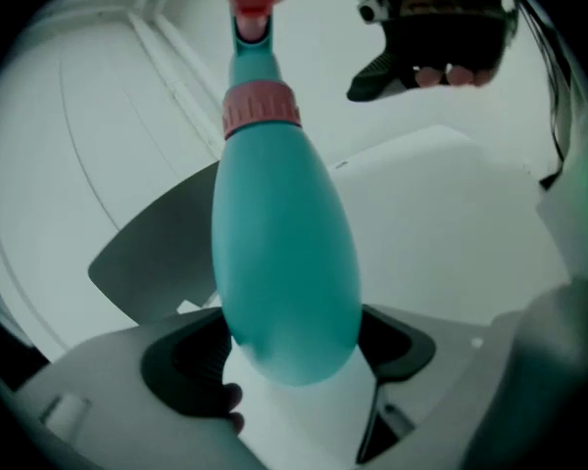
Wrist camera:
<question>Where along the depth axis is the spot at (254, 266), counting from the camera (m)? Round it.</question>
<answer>0.05 meters</answer>
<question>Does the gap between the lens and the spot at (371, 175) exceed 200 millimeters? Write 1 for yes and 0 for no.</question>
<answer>1</answer>
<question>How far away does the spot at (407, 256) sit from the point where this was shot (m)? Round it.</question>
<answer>0.14 meters</answer>
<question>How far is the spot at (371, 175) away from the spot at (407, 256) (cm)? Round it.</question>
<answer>30 centimeters</answer>
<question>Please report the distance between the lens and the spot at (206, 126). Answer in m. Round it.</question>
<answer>0.49 meters</answer>
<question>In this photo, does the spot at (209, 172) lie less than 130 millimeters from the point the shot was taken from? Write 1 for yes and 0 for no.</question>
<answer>0</answer>
